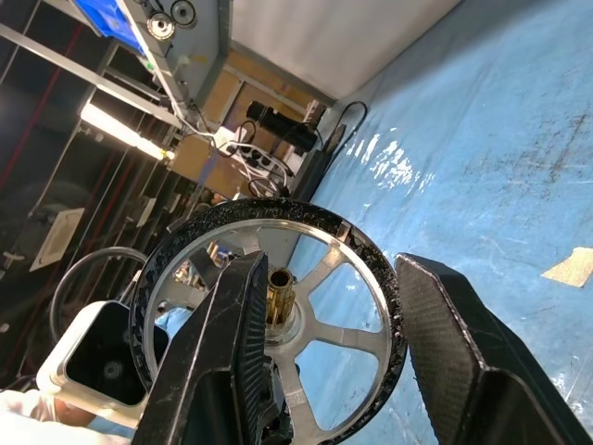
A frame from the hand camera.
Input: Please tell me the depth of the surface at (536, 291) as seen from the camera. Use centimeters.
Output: 23.0 centimeters
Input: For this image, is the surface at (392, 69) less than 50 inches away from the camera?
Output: Yes
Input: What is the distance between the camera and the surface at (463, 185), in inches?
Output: 14.2 inches
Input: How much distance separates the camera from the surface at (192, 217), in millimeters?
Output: 115 millimeters
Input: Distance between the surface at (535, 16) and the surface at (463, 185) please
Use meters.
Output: 0.220 meters
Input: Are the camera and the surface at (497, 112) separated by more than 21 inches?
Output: No
